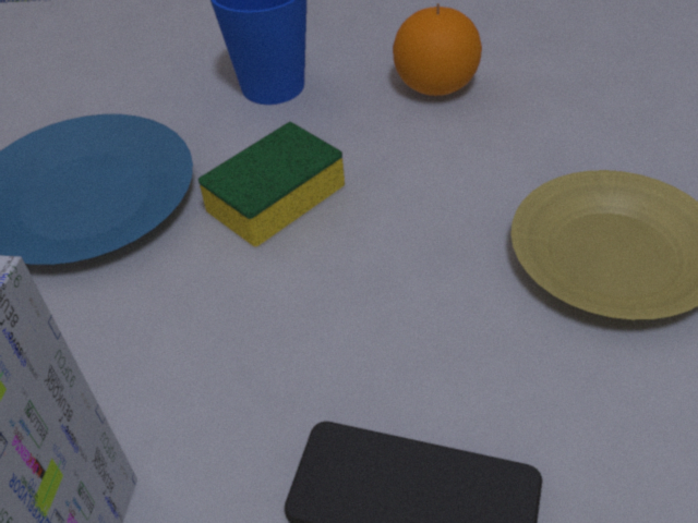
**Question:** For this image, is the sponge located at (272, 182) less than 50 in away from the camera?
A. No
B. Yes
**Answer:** B.

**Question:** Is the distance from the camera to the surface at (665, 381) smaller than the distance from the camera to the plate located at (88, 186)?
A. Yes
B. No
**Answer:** A.

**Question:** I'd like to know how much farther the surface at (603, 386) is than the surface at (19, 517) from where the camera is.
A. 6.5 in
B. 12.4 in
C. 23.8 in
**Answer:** A.

